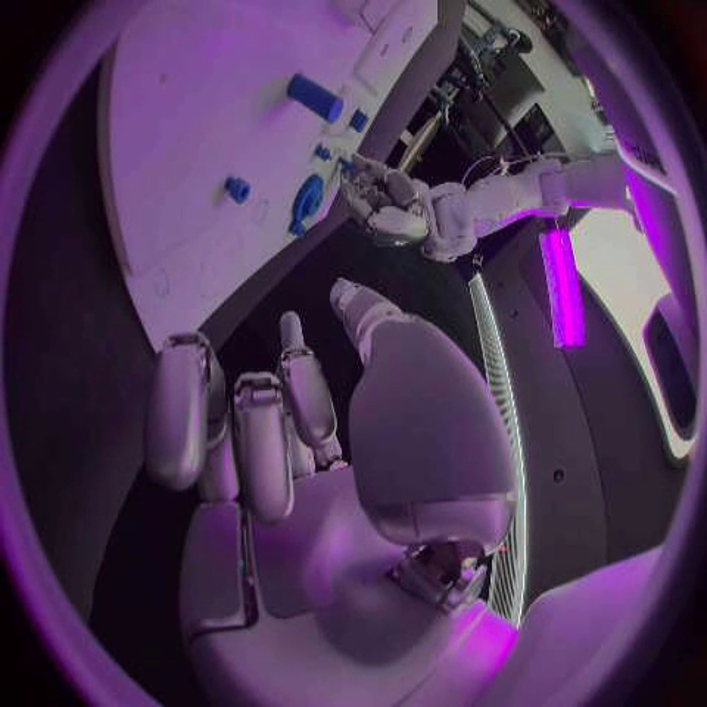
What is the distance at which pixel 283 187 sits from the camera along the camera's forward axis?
0.615 ft

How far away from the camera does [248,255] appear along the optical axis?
0.688 ft

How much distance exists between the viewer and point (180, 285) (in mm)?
122

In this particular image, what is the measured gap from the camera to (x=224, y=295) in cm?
20.9

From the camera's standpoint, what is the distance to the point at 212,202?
10.6 centimetres

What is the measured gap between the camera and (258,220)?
0.184 m

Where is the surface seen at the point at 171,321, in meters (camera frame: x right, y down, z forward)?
(-0.156, -0.021, 0.133)

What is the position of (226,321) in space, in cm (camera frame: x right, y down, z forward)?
(-18.3, -3.5, 26.1)

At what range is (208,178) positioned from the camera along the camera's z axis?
0.291ft

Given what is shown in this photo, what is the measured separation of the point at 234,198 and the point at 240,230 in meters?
0.064

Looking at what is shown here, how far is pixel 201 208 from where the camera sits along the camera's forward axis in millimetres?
98

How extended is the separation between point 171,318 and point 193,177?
101 millimetres

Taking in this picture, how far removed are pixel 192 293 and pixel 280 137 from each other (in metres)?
0.134

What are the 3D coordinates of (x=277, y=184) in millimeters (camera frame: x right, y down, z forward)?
(-75, -139, 173)

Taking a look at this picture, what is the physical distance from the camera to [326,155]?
0.648ft

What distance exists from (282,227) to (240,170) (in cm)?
14.6

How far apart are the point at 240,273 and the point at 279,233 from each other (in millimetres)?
75

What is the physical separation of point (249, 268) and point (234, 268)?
0.037 meters
